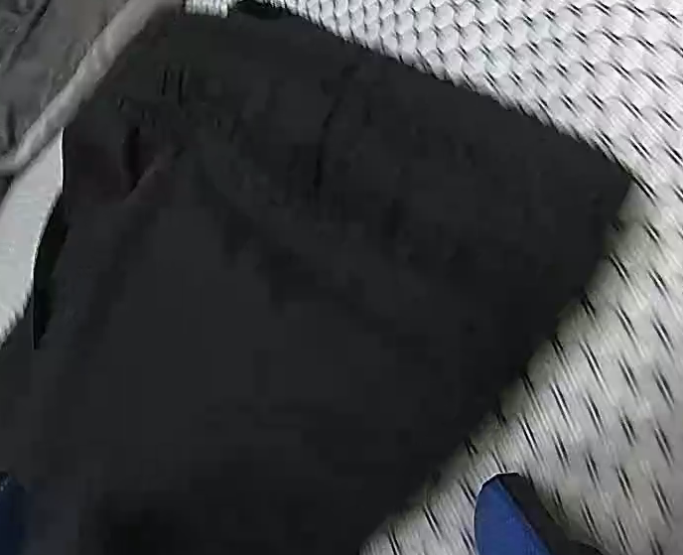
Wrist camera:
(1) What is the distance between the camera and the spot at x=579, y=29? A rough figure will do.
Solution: 15 cm
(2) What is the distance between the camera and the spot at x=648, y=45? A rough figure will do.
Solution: 13 cm
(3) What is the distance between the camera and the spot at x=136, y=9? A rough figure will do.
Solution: 39 cm
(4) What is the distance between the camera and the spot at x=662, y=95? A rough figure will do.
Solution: 12 cm
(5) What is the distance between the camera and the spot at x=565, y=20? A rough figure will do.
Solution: 15 cm
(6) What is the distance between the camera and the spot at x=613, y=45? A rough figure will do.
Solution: 14 cm
